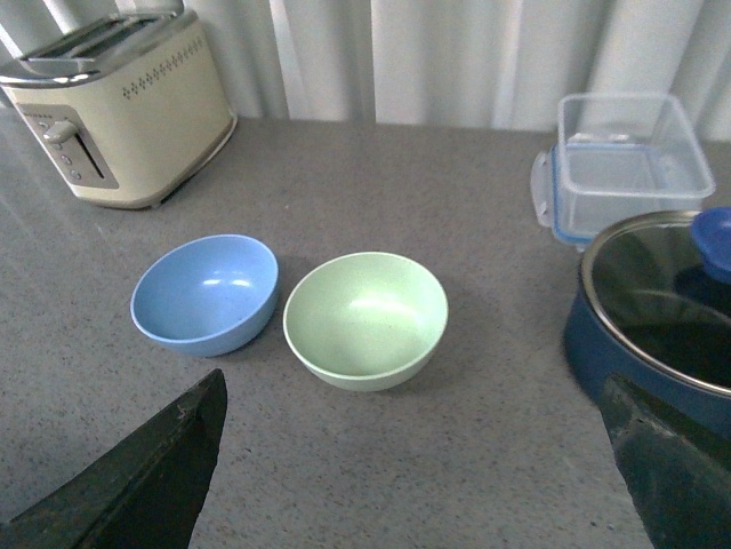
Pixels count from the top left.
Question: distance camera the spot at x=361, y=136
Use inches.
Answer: 26.9 in

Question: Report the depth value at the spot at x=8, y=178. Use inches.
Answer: 27.3 in

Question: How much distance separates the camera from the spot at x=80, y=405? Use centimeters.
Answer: 39.3 cm

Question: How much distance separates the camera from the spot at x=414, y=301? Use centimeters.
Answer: 40.9 cm

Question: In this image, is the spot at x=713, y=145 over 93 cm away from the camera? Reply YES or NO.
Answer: NO

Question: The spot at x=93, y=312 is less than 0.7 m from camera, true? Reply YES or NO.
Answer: YES

